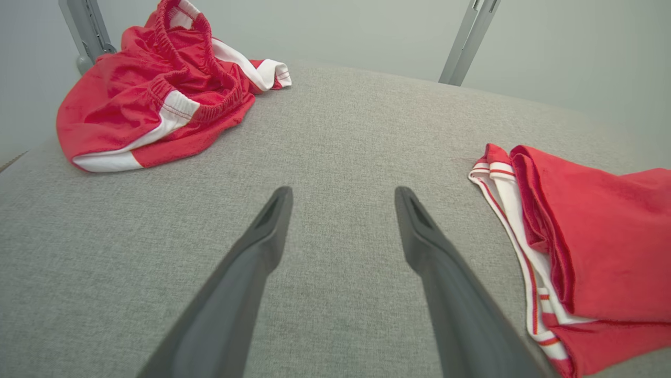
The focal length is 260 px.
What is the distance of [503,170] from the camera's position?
232 mm

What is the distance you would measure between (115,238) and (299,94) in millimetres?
243

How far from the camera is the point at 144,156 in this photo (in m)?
0.205

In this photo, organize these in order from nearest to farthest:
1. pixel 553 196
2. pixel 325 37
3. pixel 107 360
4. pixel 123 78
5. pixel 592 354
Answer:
pixel 107 360
pixel 592 354
pixel 553 196
pixel 123 78
pixel 325 37

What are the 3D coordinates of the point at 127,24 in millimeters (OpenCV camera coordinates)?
(-572, -433, 674)

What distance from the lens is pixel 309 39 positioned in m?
0.697

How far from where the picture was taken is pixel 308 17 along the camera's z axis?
0.663 m

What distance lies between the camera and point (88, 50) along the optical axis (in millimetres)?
614

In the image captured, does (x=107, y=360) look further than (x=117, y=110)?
No

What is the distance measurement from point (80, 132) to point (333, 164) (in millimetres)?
217

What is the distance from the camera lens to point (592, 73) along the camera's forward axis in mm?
725

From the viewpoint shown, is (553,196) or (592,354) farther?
(553,196)

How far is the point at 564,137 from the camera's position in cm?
35.2

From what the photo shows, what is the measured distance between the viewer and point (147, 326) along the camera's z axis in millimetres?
143

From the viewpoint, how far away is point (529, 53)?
2.298ft

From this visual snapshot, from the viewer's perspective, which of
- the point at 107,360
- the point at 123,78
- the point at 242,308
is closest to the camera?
the point at 242,308

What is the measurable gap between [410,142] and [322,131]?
3.84 inches

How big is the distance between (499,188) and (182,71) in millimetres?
325

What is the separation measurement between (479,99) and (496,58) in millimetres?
430

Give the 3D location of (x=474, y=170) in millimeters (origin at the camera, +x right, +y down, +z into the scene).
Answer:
(138, -10, 250)

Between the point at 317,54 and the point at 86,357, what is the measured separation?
2.472 ft

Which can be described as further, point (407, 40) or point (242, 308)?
point (407, 40)

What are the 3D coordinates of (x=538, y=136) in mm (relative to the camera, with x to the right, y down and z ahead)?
(275, -60, 336)
